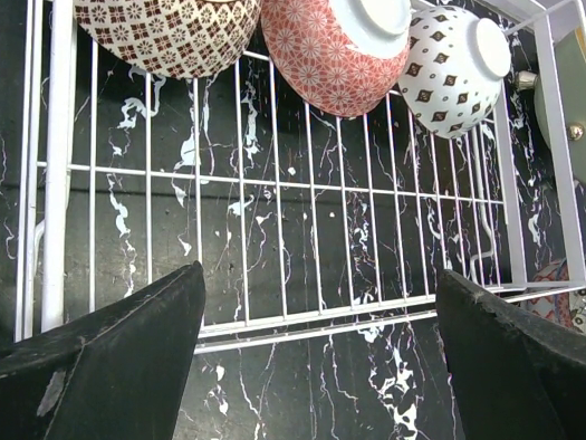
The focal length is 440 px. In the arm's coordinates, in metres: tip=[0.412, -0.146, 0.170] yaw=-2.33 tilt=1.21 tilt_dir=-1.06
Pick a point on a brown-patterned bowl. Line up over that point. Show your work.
Brown-patterned bowl: at (171, 32)
Where the gripper would land: (166, 298)
Offset right in the image ≈ -0.036 m
Offset up in the image ≈ 0.124 m
Image right, in the arm's axes = (cos(yaw), sin(yaw)) = (cos(-2.33), sin(-2.33)) = (-0.688, -0.725)
Image up, in the arm's axes = (-sin(yaw), cos(yaw)) = (0.725, -0.688)
Move = offset right × image right + offset up × image up = -0.036 × (-0.688, -0.725) + 0.124 × (0.725, -0.688) = (0.115, -0.059) m
Goal = tip + move = (0.412, -0.146) + (0.115, -0.059) = (0.527, -0.205) m
Distance to move = √(0.115² + (-0.059)²) = 0.129 m
Lined up before moving (within 0.02 m)? 0.129 ≥ 0.02, so no
